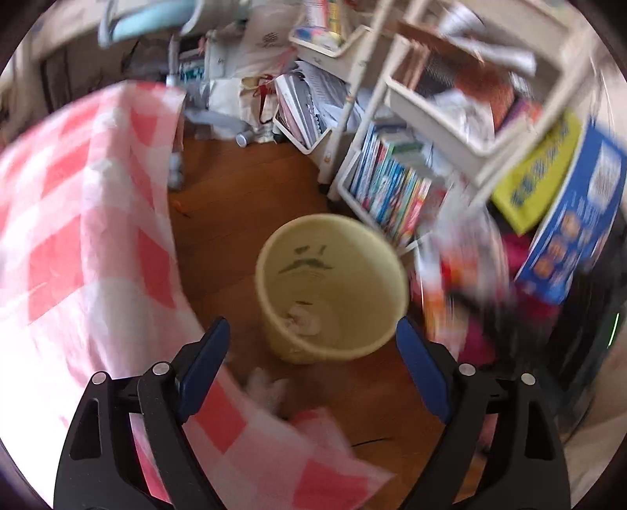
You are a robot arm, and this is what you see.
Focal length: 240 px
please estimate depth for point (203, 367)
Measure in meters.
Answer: approximately 0.080 m
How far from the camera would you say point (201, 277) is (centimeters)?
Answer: approximately 52.1 cm
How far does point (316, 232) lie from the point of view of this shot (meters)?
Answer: approximately 0.389 m
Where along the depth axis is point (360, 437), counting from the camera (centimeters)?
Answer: approximately 39.9 cm
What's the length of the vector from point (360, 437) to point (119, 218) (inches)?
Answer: approximately 21.5 in
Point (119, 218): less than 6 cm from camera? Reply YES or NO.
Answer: NO
